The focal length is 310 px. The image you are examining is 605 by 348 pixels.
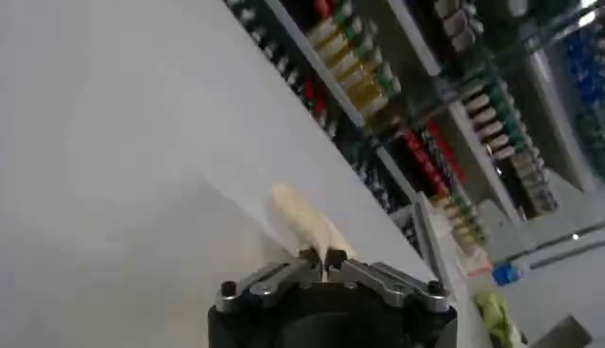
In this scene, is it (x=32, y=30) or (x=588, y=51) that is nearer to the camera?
(x=32, y=30)

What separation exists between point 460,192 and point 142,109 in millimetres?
1582

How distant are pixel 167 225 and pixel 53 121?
0.088m

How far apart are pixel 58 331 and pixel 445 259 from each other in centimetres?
107.7

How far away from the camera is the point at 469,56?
1211 mm

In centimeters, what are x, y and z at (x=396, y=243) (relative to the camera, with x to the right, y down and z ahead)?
(18.7, 13.1, 62.5)

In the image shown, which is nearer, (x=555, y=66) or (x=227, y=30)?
(x=227, y=30)

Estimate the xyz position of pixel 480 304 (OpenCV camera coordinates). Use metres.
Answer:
(0.605, 0.432, 1.056)

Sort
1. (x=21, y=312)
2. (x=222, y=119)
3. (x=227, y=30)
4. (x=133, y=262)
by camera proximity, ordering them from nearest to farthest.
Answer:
(x=21, y=312) < (x=133, y=262) < (x=222, y=119) < (x=227, y=30)

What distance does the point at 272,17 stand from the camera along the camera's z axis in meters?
1.374

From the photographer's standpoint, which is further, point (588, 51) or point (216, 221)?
point (588, 51)

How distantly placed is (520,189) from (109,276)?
1.810m

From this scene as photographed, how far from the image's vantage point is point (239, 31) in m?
0.485

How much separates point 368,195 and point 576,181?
1.538 meters

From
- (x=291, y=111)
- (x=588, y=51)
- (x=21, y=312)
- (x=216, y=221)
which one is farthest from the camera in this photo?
(x=588, y=51)

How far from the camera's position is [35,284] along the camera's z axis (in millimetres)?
137

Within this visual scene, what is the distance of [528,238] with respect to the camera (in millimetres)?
1602

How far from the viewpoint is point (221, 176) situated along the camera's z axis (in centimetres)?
27.8

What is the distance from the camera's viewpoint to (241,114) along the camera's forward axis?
0.363 metres

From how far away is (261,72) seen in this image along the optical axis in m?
0.476

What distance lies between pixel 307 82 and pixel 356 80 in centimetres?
21.6

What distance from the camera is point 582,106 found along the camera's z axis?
1.339 metres

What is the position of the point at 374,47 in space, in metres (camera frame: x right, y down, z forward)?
(0.299, -0.546, 1.303)
